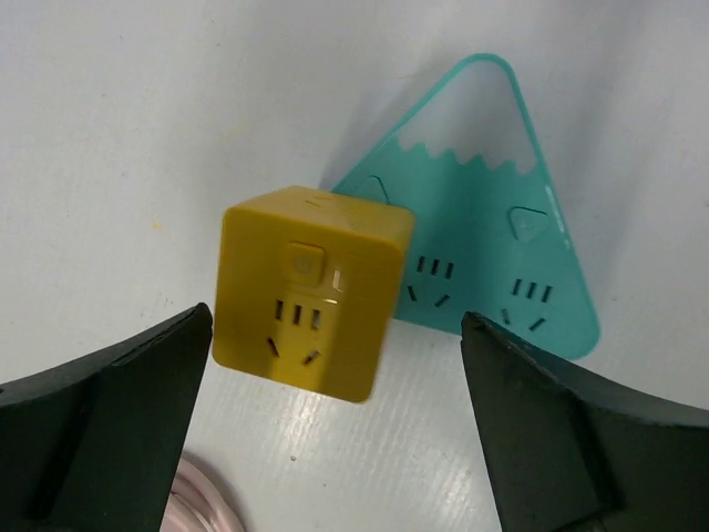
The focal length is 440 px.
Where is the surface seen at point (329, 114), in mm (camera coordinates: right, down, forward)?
(-12, -80, 225)

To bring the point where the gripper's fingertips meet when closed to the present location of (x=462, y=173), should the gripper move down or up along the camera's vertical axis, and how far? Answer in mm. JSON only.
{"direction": "up", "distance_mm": 57}

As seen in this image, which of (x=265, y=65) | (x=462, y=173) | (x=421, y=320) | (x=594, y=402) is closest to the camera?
(x=594, y=402)

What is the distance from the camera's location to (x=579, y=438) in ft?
0.235

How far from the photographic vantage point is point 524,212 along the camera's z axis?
0.177 meters

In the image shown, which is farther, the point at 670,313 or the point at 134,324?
the point at 134,324

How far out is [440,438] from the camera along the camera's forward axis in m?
0.230

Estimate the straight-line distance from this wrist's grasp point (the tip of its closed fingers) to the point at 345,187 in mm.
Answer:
65

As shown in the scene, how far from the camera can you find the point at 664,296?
0.683ft

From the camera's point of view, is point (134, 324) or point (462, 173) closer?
point (462, 173)

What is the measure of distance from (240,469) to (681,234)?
0.858 feet

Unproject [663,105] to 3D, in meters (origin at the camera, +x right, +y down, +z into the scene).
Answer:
(0.146, -0.077, 0.202)

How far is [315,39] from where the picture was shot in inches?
8.79

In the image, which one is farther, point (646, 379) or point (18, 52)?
point (18, 52)

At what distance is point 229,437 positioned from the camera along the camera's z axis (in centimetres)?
24.8

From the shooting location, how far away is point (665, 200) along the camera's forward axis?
8.06 inches

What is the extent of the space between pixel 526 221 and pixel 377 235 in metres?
0.078

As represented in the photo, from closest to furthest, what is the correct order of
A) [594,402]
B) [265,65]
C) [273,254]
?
[594,402], [273,254], [265,65]

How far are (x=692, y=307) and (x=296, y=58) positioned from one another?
0.233 m

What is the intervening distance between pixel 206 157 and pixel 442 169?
13.2 centimetres

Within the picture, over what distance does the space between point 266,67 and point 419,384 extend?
18.6cm

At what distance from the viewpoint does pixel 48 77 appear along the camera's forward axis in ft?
0.812

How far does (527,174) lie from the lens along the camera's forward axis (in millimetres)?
173

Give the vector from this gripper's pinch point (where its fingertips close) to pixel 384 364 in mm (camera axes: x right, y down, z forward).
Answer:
(23, 33, 82)

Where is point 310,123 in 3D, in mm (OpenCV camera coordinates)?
(-22, -76, 227)

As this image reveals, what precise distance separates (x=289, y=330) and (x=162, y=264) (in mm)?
135

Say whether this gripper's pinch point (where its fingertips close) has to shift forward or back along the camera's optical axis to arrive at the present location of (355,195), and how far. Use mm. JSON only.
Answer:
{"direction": "forward", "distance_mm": 37}
